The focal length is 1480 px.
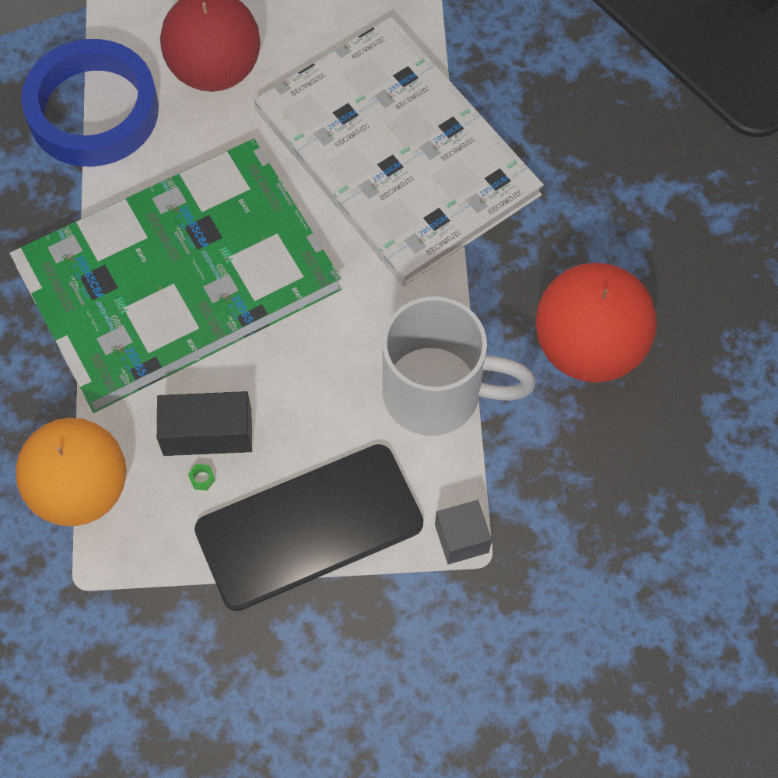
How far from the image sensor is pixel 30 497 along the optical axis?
97.6 centimetres

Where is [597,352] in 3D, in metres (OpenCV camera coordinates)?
(0.142, -0.025, 1.007)

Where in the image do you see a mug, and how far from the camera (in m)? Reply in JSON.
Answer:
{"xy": [441, 359], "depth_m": 1.069}

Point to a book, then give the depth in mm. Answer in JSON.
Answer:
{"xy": [397, 149], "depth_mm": 1126}

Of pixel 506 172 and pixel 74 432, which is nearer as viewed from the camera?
pixel 74 432

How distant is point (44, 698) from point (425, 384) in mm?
337

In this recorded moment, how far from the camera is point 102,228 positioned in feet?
3.587

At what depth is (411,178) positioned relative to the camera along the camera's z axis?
111.6 cm

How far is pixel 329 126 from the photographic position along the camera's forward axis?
1.134 metres

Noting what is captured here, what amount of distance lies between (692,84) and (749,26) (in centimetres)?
7.4

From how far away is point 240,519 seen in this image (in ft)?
3.330

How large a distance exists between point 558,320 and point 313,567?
237 mm

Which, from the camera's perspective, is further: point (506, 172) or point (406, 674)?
point (506, 172)

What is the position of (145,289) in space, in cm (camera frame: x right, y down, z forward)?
(-17.6, -7.2, 107.3)

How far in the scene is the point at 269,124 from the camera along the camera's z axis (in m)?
1.146

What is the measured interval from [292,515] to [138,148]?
1.067ft

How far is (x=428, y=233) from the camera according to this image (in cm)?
109.7

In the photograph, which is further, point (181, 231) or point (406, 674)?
point (181, 231)

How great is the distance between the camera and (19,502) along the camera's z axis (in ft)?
3.373
